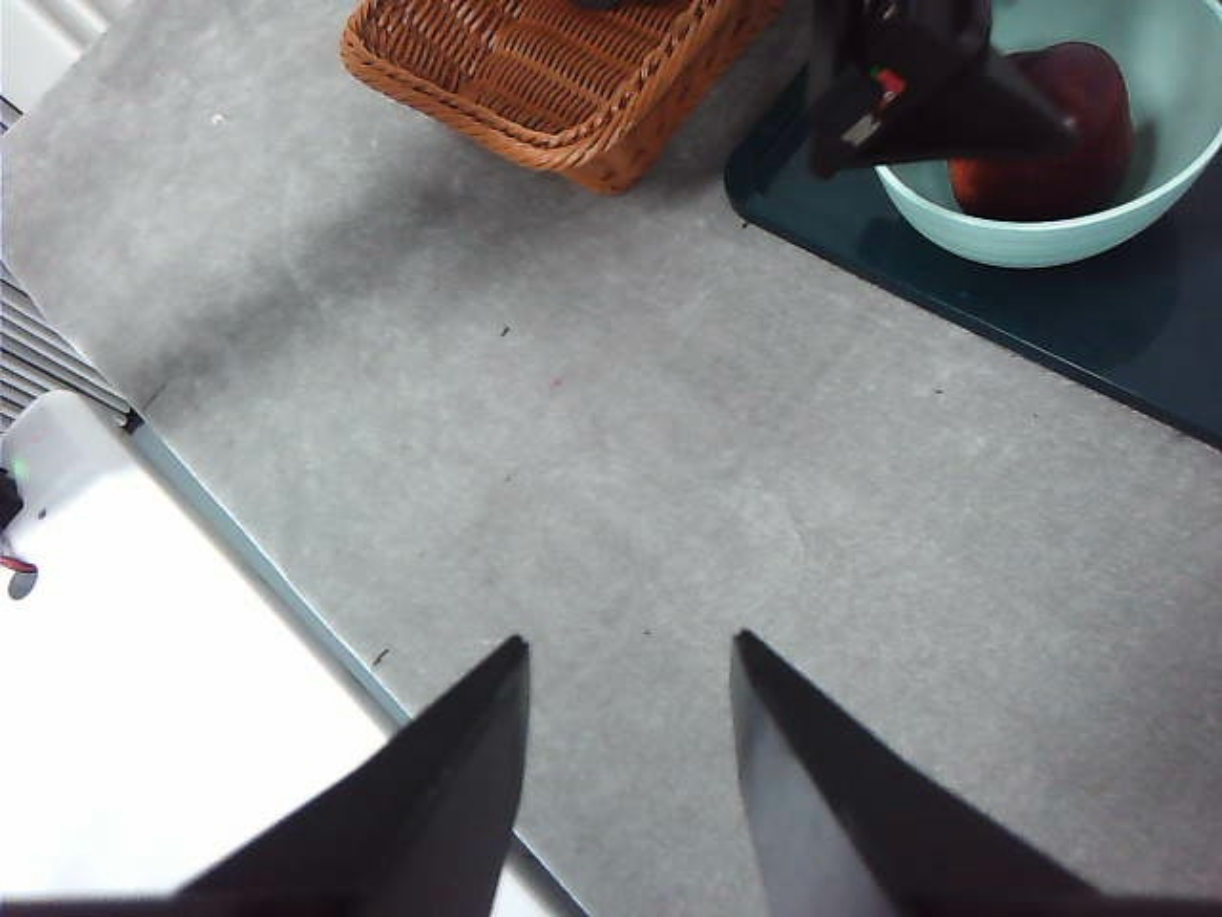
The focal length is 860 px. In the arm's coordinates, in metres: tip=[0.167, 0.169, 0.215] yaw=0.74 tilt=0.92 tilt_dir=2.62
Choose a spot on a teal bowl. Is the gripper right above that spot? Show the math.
Teal bowl: at (1165, 42)
Going straight down, the gripper lands at: (841, 806)
Error right in the picture ≈ 0.147 m
Error up in the picture ≈ 0.240 m
Picture right, in the arm's axes = (cos(yaw), sin(yaw)) = (cos(0.74), sin(0.74)) = (0.738, 0.674)
Picture up, in the arm's axes = (-sin(yaw), cos(yaw)) = (-0.674, 0.738)
Move = error right × picture right + error up × picture up = 0.147 × (0.738, 0.674) + 0.240 × (-0.674, 0.738) = (-0.053, 0.276) m
Target = tip + move = (0.167, 0.169) + (-0.053, 0.276) = (0.114, 0.445) m
Distance to move = √((-0.053)² + 0.276²) = 0.281 m
Lined up (within 0.02 m)? 0.281 ≥ 0.02, so no
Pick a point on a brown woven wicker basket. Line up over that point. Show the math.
Brown woven wicker basket: at (579, 94)
Going straight down, the gripper lands at: (841, 806)
Error right in the picture ≈ -0.089 m
Error up in the picture ≈ 0.334 m
Picture right, in the arm's axes = (cos(yaw), sin(yaw)) = (cos(0.74), sin(0.74)) = (0.738, 0.674)
Picture up, in the arm's axes = (-sin(yaw), cos(yaw)) = (-0.674, 0.738)
Move = error right × picture right + error up × picture up = -0.089 × (0.738, 0.674) + 0.334 × (-0.674, 0.738) = (-0.291, 0.187) m
Target = tip + move = (0.167, 0.169) + (-0.291, 0.187) = (-0.124, 0.356) m
Distance to move = √((-0.291)² + 0.187²) = 0.346 m
Already lined up (within 0.02 m)? 0.346 ≥ 0.02, so no
